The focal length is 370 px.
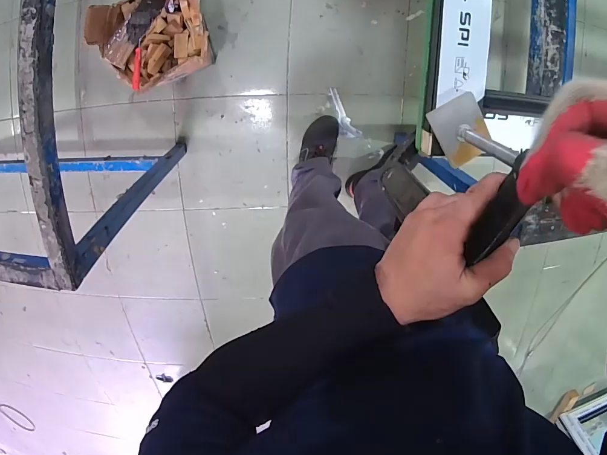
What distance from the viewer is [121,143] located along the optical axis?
122.4 centimetres

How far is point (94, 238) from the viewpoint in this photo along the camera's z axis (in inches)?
25.02

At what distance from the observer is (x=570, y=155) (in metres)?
0.110

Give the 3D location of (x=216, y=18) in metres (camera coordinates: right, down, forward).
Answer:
(-0.327, -0.674, 1.085)

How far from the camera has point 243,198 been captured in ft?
4.431

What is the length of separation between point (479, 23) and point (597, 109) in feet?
0.996

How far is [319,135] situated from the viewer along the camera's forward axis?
4.073 ft

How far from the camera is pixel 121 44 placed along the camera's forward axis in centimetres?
89.4

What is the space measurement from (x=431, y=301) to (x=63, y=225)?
1.788ft

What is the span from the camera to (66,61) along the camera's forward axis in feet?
3.592

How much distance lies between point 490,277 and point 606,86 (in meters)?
0.171

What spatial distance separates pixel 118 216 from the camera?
0.737m

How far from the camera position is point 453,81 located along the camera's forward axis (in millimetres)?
379

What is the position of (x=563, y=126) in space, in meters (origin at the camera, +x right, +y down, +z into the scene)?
(0.111, -0.043, 0.128)

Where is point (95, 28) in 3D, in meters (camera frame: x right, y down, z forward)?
(-0.623, -0.513, 0.818)
